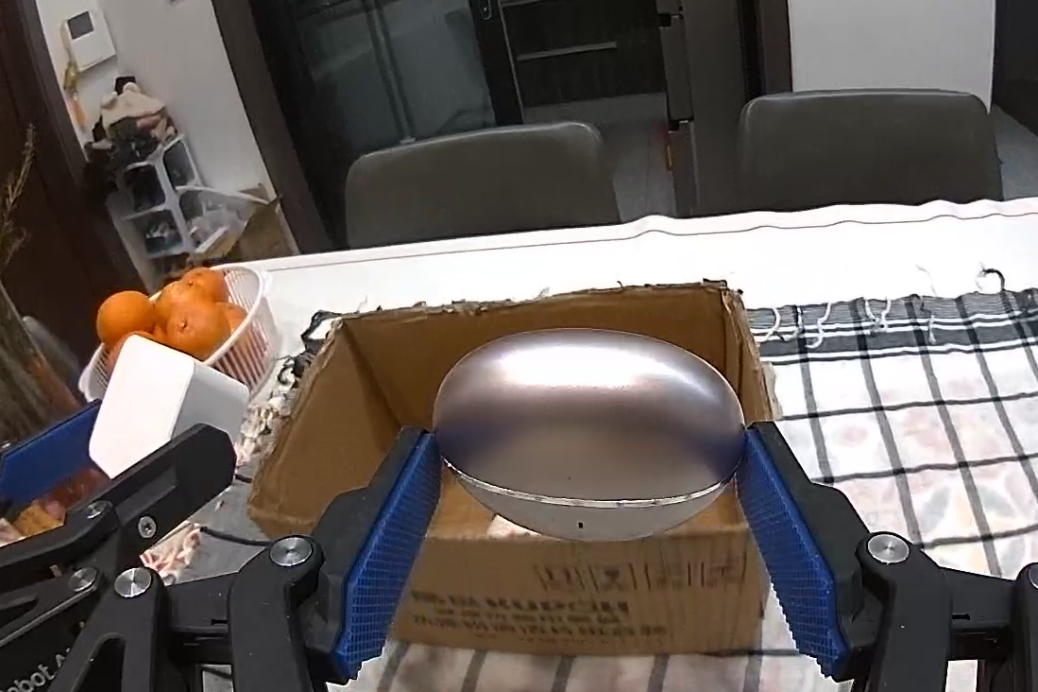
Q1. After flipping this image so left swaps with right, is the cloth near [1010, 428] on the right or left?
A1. left

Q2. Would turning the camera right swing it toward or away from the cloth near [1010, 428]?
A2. toward

